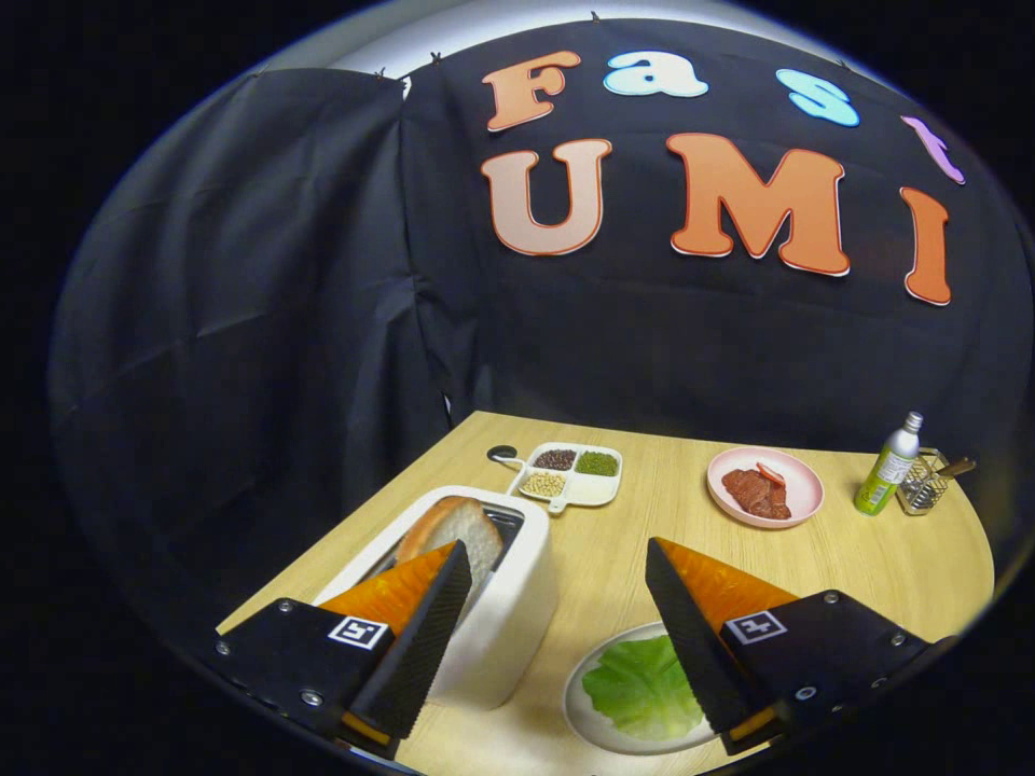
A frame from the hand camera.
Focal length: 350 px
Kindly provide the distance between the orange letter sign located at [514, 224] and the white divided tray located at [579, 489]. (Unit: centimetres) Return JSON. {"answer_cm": 67.2}
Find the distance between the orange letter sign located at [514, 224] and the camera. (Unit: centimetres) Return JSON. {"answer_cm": 72.2}
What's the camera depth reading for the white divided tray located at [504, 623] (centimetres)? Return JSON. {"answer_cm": 17.3}
